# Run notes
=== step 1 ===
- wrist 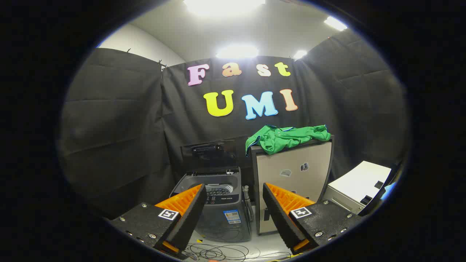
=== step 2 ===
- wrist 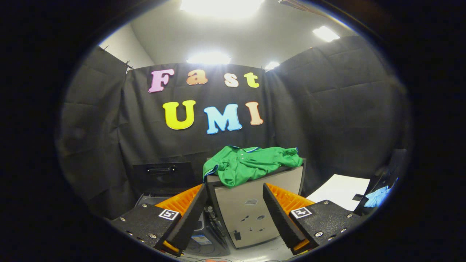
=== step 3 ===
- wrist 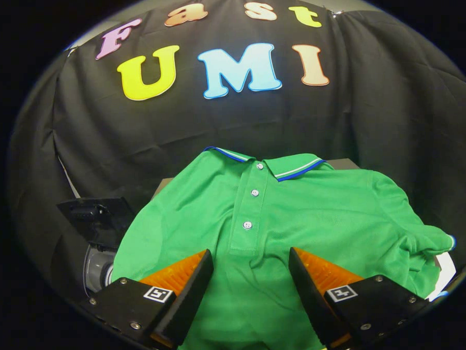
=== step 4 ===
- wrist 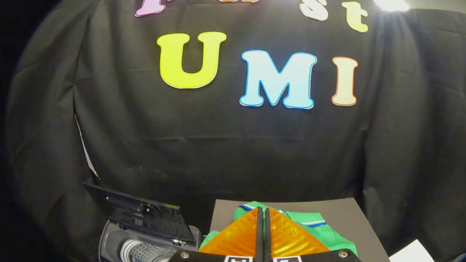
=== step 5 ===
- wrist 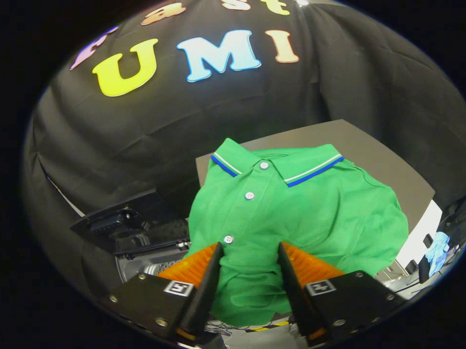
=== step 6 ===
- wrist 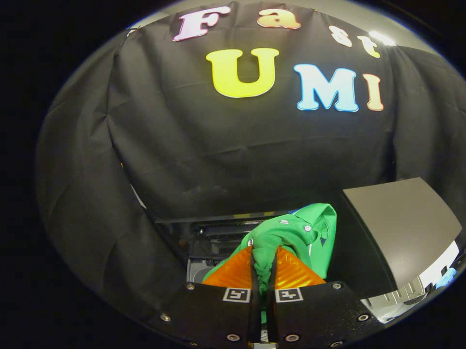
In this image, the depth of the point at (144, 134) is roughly 60.9 centimetres.
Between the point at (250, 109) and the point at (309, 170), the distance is 50.2 centimetres.
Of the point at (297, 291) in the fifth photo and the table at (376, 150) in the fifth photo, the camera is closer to the point at (297, 291) in the fifth photo.
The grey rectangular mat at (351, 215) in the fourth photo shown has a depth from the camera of 31.5 centimetres.
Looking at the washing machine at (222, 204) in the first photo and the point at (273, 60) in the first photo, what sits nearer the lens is the washing machine at (222, 204) in the first photo.
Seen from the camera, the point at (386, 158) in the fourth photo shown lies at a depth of 68.9 centimetres.
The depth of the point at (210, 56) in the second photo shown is 173.0 centimetres.
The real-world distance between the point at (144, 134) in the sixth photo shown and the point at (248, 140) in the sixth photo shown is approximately 50.1 centimetres.
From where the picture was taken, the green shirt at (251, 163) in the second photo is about 38.7 centimetres away.
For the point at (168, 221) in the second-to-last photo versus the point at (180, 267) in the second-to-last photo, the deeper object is the point at (168, 221) in the second-to-last photo.
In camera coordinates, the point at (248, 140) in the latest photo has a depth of 75.4 centimetres.
